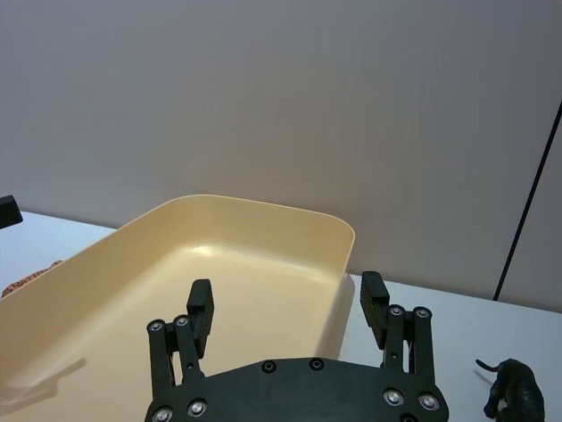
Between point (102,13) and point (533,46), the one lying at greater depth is point (102,13).
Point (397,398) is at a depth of 0.104m.
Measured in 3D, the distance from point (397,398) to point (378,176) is 0.324m.
